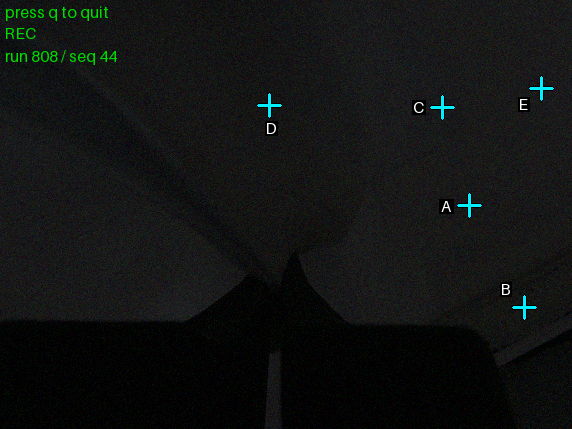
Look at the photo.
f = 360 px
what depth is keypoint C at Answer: 0.319 meters
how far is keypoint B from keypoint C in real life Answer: 0.214 meters
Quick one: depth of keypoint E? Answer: 0.330 meters
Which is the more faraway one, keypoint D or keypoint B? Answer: Keypoint B
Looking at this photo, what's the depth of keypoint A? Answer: 0.361 meters
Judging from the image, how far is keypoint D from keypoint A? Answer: 0.227 meters
